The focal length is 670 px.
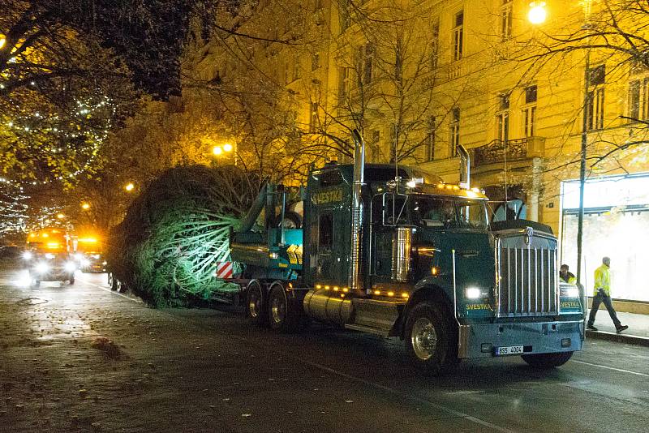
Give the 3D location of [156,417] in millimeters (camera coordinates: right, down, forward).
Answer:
(-1742, 2096, 6953)

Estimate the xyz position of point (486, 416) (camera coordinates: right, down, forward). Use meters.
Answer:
(1.76, 2.17, 7.25)

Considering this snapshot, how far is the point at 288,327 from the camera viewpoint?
13969 mm

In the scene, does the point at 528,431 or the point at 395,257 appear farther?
the point at 395,257

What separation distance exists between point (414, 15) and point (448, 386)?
49.9ft

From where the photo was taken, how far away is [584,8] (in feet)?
53.3

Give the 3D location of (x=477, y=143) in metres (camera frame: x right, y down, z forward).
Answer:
(5.77, -2.74, 25.25)

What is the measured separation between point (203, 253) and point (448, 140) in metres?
12.3

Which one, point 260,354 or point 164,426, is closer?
point 164,426

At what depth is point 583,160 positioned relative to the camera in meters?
16.0

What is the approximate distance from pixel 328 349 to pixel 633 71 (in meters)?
9.70

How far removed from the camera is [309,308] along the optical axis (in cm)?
1323

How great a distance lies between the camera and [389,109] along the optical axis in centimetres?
2464

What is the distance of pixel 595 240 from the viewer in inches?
846

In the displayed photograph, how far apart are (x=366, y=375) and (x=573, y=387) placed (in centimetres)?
282

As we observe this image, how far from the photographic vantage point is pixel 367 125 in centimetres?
2422

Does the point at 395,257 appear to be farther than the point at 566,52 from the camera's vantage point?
No

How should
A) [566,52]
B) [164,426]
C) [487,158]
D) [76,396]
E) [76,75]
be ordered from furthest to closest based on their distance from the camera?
[487,158] → [566,52] → [76,75] → [76,396] → [164,426]

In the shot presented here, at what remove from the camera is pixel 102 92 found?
531 inches

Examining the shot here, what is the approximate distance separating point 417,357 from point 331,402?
2.52 metres

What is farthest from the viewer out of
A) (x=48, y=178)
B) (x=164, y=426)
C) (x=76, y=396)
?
(x=48, y=178)

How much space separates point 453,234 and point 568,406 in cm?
326

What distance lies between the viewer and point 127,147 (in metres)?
40.0
